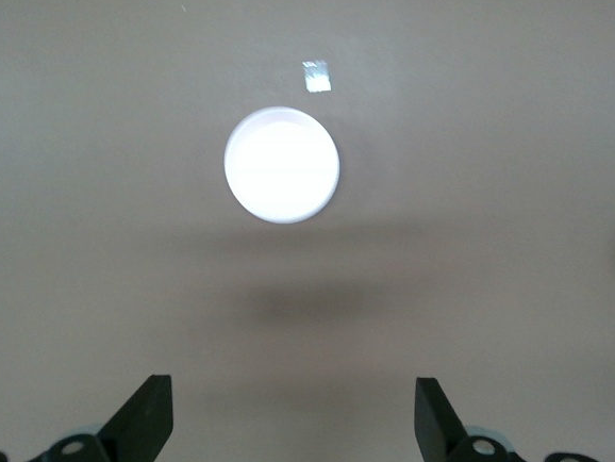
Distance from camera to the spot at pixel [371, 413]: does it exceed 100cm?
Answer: no
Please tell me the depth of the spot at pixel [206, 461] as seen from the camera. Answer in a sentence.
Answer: Measured from the camera, the spot at pixel [206, 461] is 56cm away.
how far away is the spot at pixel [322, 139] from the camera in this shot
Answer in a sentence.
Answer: The spot at pixel [322, 139] lies at roughly 45cm from the camera.
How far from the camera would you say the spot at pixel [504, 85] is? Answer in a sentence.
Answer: Seen from the camera, the spot at pixel [504, 85] lies at a depth of 45cm.
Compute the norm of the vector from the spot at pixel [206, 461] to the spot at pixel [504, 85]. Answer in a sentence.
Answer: The spot at pixel [206, 461] and the spot at pixel [504, 85] are 60cm apart.
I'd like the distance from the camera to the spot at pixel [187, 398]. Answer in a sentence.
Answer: The distance from the camera to the spot at pixel [187, 398] comes out to 54cm.
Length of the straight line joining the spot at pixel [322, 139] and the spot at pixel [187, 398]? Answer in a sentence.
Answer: The direct distance between the spot at pixel [322, 139] and the spot at pixel [187, 398] works out to 37cm.
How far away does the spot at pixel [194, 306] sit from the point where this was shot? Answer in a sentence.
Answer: The range from the camera to the spot at pixel [194, 306] is 52cm.
